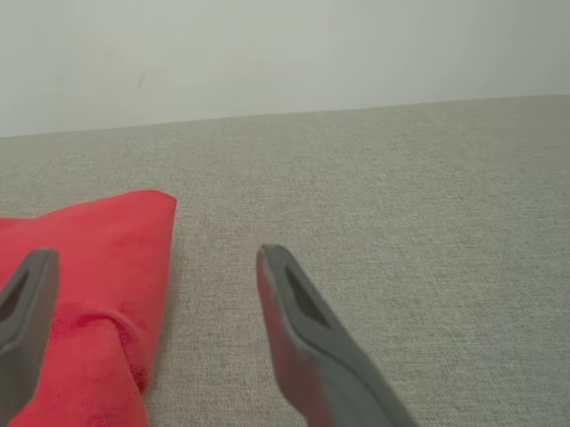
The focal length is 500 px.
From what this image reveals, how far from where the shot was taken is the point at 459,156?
0.36 meters

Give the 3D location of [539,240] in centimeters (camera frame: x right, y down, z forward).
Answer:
(12.6, 1.5, 28.0)

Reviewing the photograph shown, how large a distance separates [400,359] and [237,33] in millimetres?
467

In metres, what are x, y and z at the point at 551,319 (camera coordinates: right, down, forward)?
(0.111, 0.046, 0.232)

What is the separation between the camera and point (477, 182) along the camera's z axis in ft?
1.09

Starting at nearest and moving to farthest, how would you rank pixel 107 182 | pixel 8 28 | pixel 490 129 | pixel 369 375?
pixel 369 375
pixel 107 182
pixel 490 129
pixel 8 28

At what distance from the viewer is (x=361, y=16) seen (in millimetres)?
589

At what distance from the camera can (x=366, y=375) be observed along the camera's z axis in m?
0.08

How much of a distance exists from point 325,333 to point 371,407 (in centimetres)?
1.6

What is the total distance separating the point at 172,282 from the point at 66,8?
45.1cm

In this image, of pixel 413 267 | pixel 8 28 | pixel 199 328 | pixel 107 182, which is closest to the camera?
pixel 199 328

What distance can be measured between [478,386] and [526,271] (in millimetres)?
79

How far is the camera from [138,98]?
60.3 cm

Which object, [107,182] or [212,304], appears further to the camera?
[107,182]

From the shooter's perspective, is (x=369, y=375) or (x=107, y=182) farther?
(x=107, y=182)

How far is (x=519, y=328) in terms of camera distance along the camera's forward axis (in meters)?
0.23

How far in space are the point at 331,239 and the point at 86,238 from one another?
128 millimetres

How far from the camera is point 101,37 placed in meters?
0.57

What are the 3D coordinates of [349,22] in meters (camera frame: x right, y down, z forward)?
(0.068, -0.211, 0.591)

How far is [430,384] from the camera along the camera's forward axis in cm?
20.1

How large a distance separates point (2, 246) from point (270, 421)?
0.14 m

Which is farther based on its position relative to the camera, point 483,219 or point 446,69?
point 446,69

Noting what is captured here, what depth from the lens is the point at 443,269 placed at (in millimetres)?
256
